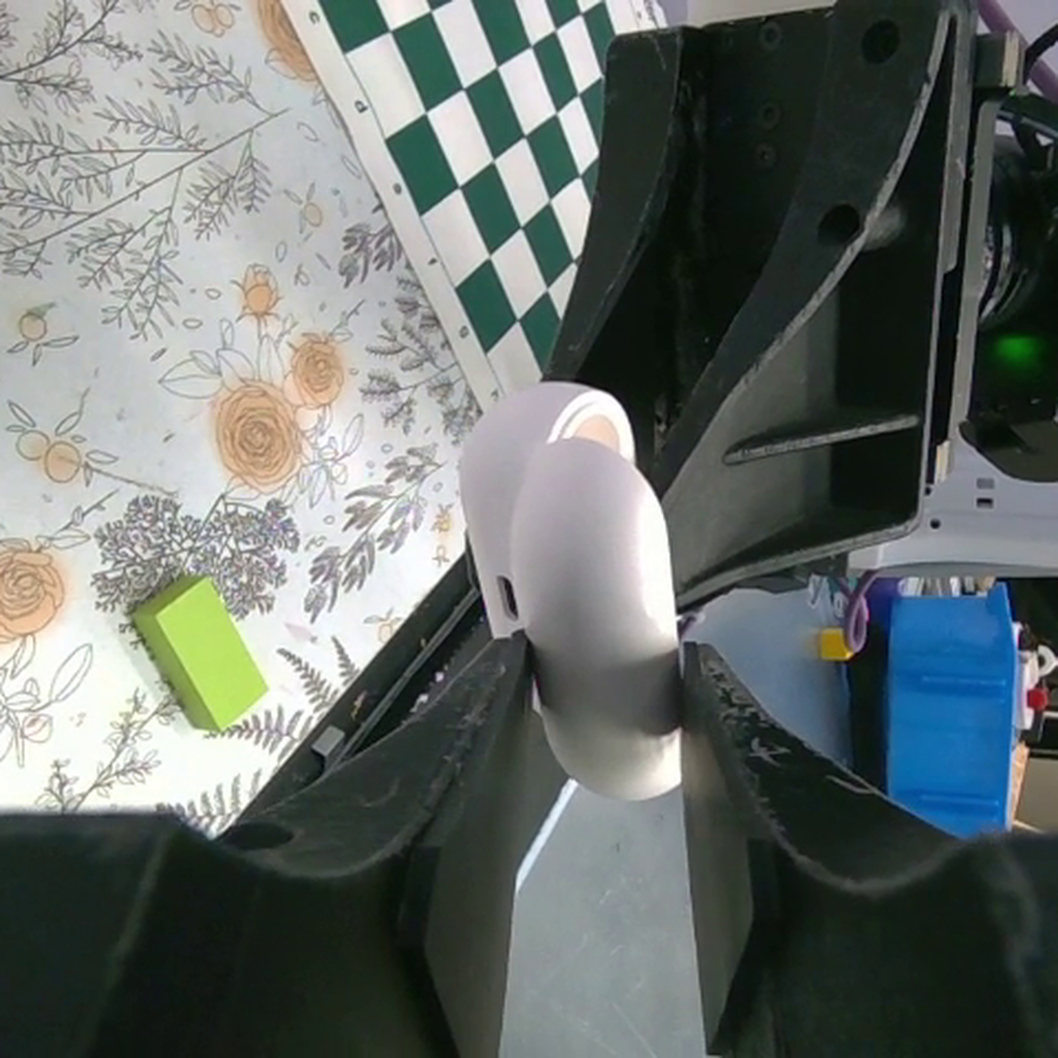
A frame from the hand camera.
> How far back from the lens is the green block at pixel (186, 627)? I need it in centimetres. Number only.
31.8
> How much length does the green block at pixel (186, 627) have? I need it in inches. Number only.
2.1
